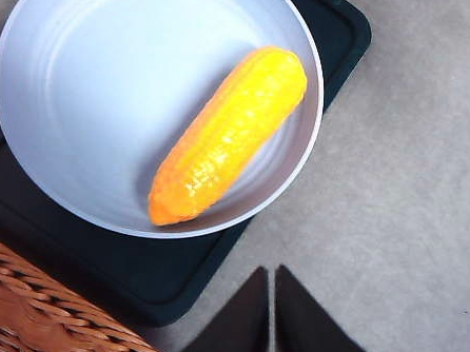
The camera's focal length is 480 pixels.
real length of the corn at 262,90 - 13.8 centimetres
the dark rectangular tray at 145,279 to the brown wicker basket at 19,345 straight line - 7.5 centimetres
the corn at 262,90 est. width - 4.3 centimetres
